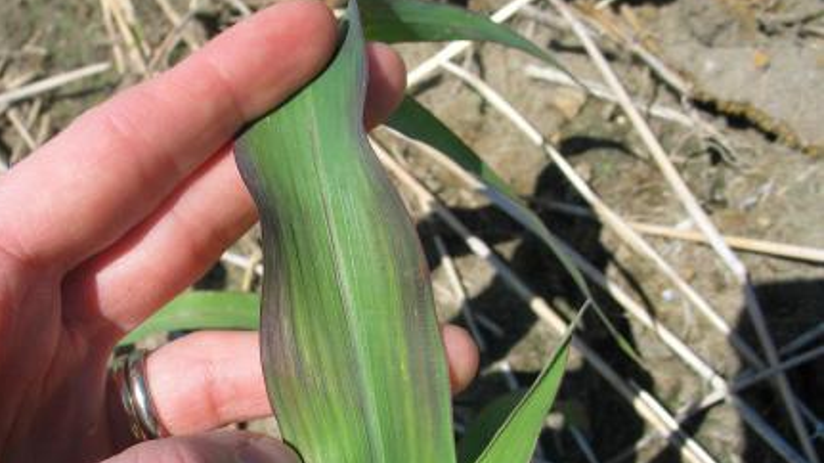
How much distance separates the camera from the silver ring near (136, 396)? ~311 mm
